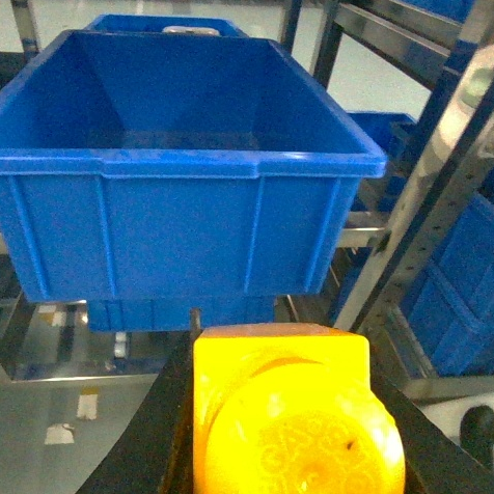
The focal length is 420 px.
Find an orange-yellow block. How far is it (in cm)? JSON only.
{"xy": [290, 418], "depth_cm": 6.0}
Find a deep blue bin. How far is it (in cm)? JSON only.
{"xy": [124, 193], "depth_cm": 34.2}
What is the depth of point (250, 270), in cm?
41.8
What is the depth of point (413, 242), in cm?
66.3
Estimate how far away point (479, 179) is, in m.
0.59
